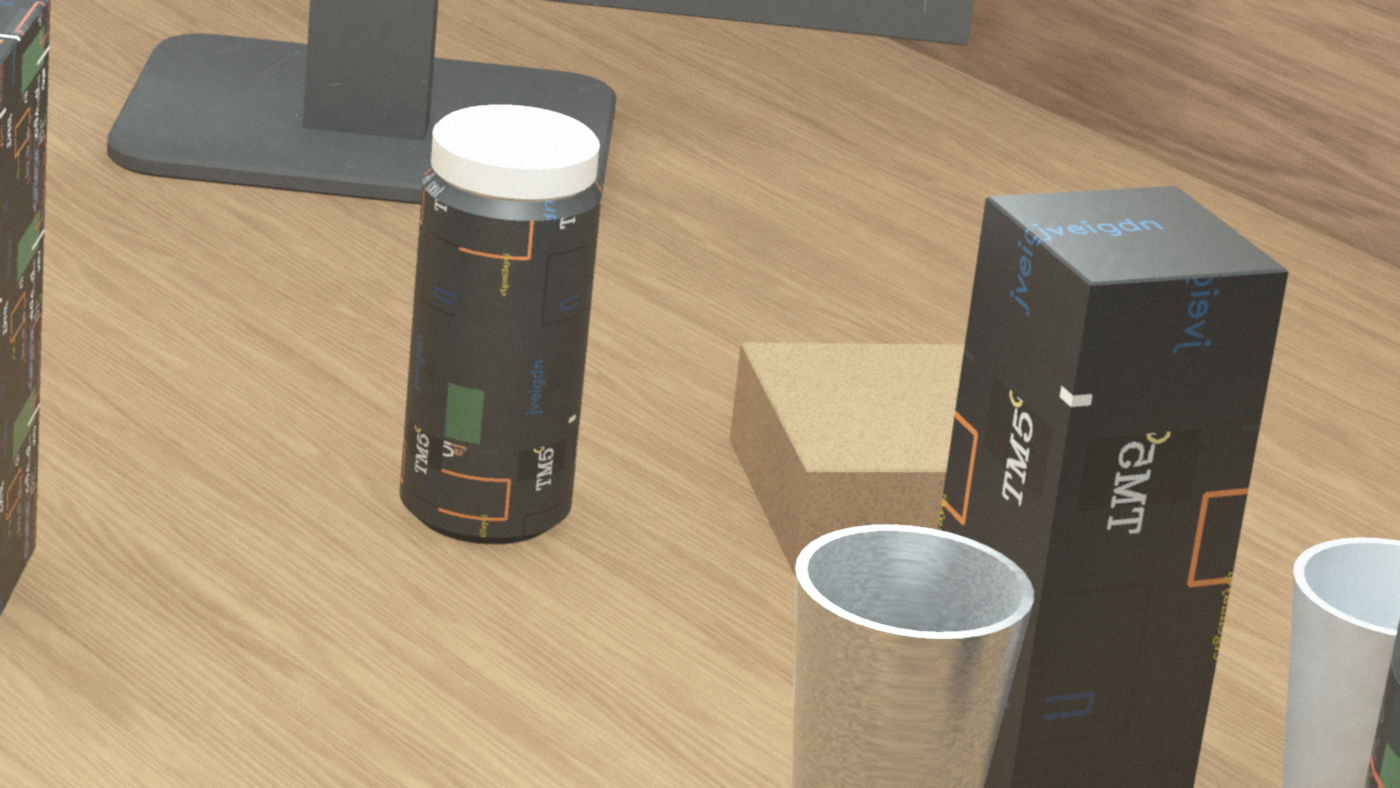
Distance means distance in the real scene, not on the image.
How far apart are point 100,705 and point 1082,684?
31.3 centimetres

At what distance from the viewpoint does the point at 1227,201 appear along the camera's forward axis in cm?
165.8

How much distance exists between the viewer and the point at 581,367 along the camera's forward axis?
4.113ft

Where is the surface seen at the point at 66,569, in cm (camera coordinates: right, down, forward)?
(-21.7, 6.0, 121.6)

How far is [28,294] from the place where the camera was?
1.164 m

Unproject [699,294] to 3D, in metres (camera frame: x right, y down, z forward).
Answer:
(0.000, -0.042, 1.493)

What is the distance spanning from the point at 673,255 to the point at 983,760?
0.532 meters

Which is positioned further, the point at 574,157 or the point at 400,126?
the point at 400,126

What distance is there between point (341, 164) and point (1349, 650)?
0.613 metres

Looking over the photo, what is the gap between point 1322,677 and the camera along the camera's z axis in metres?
1.108

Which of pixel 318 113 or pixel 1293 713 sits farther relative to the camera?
pixel 318 113

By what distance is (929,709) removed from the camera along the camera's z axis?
100.7 cm

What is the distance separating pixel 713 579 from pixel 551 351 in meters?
0.101

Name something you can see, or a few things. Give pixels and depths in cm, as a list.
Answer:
- monitor (395, 94): 158.7 cm
- jar (500, 323): 122.2 cm

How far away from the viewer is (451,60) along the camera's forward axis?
169.7 cm

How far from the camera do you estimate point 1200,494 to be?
1081 millimetres

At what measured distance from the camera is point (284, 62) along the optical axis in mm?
1671

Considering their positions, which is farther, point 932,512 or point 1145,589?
point 932,512
